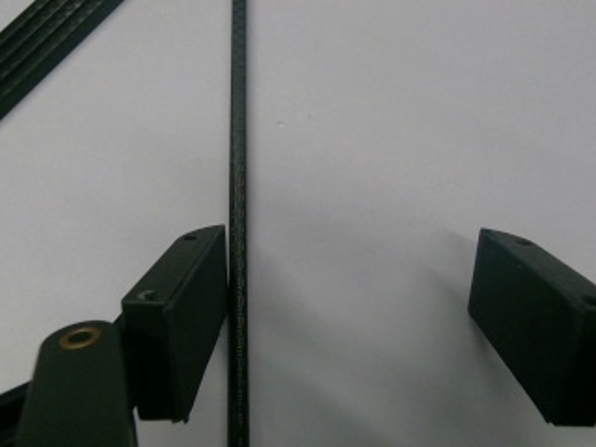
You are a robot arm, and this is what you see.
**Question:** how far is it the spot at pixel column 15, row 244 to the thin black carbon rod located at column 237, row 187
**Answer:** Roughly 7 centimetres

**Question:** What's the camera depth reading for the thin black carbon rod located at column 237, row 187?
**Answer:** Roughly 12 centimetres

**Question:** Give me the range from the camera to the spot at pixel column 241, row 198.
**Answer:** Roughly 12 centimetres

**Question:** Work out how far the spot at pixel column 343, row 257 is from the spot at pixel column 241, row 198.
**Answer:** Roughly 4 centimetres

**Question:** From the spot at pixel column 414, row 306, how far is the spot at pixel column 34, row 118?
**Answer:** Roughly 13 centimetres

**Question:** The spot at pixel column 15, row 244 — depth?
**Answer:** Roughly 12 centimetres

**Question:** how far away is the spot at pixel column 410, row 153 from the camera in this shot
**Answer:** Roughly 13 centimetres

